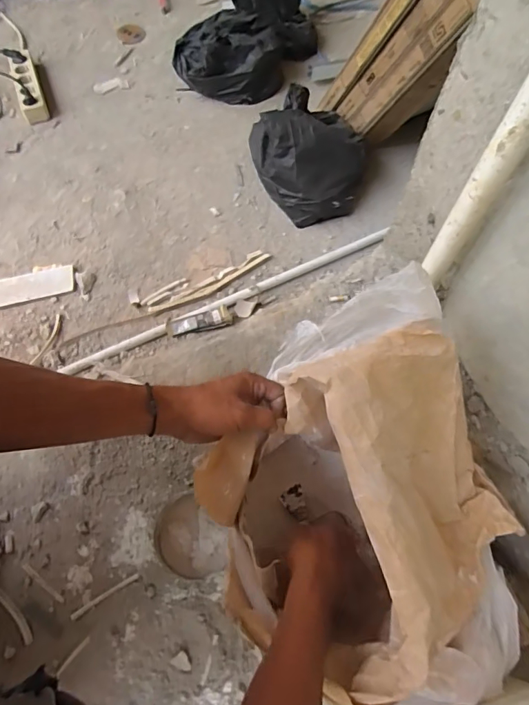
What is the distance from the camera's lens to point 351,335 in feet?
1.752

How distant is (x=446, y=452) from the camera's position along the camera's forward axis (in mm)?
537

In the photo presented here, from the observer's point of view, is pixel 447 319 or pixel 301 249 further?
pixel 301 249

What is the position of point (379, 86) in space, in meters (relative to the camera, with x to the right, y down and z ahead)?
(0.208, -0.484, 0.797)

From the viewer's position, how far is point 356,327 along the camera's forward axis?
54.0 cm

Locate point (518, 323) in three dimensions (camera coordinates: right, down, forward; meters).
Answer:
(0.315, -0.038, 0.579)

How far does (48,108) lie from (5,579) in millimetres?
1009

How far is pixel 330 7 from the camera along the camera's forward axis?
119.2cm

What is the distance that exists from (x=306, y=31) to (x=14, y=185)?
0.808 m

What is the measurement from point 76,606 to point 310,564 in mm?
338

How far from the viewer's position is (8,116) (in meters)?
1.023

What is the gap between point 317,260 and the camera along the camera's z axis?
33.52 inches

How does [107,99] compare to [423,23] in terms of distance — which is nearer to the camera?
[423,23]

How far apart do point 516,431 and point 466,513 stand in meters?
0.198

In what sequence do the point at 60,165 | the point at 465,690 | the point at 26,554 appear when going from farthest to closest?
the point at 60,165
the point at 26,554
the point at 465,690

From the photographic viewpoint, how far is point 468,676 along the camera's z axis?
435 millimetres

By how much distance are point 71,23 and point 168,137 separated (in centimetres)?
54.9

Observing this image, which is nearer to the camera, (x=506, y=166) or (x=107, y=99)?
(x=506, y=166)

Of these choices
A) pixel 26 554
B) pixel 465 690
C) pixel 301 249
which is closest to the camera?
pixel 465 690

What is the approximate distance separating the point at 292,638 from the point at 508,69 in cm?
57.7

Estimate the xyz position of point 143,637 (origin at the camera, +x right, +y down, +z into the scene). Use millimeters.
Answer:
(-157, 364, 589)

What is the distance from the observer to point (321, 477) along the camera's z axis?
0.652 metres

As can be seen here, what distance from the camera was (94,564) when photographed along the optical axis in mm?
619
